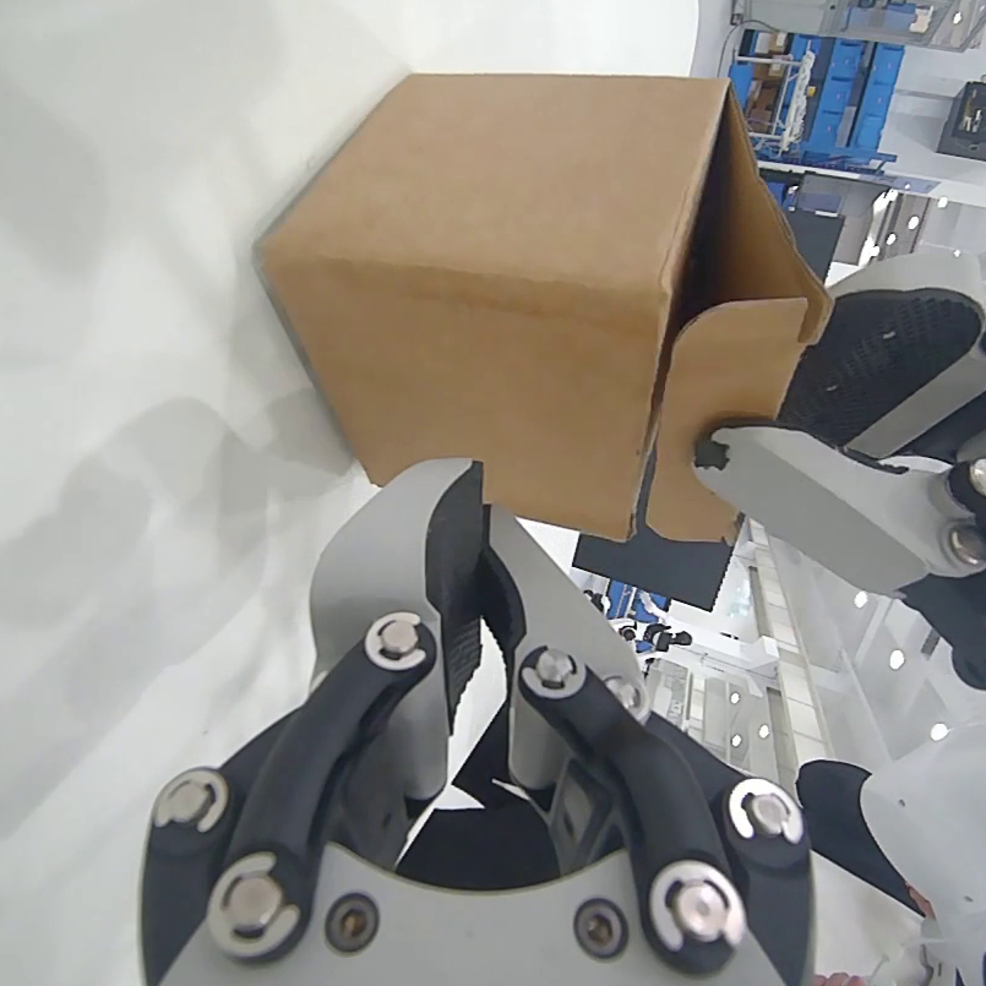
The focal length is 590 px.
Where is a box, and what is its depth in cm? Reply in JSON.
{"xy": [534, 277], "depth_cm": 10.2}
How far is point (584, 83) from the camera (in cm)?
13.8
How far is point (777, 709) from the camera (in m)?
5.77
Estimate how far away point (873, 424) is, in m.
0.14
